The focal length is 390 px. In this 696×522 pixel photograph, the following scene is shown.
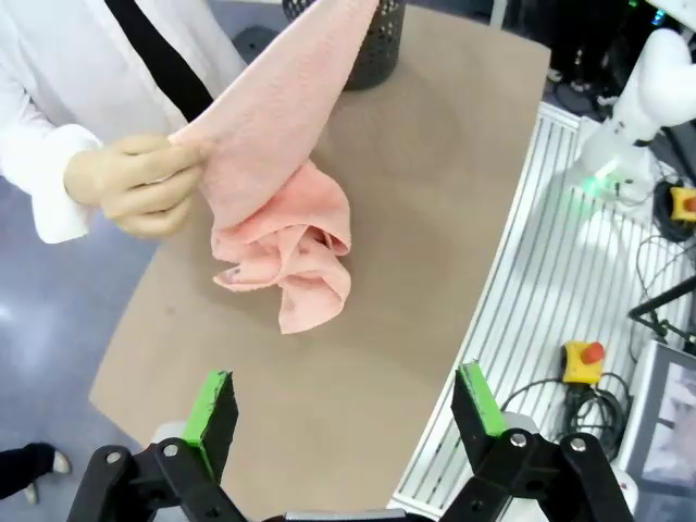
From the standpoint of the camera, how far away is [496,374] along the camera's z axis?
0.720 m

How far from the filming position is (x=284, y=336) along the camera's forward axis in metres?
0.649

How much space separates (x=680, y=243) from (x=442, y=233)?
2.253 feet

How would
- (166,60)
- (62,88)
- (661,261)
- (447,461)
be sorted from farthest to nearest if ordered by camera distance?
1. (661,261)
2. (447,461)
3. (166,60)
4. (62,88)

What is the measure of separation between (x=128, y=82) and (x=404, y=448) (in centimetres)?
73.9

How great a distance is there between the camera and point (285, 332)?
0.650m

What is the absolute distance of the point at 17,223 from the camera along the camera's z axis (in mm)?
1949

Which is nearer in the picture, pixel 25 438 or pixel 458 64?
pixel 458 64

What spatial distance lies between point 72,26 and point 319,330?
0.628m

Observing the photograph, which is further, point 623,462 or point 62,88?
point 623,462

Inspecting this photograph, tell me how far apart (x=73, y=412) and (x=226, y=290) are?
155.9 cm

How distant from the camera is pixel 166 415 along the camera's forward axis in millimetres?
623

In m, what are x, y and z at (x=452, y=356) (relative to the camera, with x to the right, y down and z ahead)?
(0.171, 0.144, 0.611)

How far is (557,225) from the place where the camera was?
80.0cm

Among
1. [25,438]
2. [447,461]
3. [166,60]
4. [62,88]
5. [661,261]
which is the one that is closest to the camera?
[62,88]

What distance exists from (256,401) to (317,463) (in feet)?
0.471

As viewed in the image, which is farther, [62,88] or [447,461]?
[447,461]

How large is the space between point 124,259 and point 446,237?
5.480ft

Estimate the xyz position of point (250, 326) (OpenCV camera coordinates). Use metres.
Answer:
(-0.165, 0.103, 0.660)

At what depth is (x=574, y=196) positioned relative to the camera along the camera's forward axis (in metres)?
0.817

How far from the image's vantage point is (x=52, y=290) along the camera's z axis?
174.6 cm

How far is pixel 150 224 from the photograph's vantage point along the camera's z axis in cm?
32.6

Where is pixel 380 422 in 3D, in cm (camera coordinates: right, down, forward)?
(5.3, 24.6, 59.0)
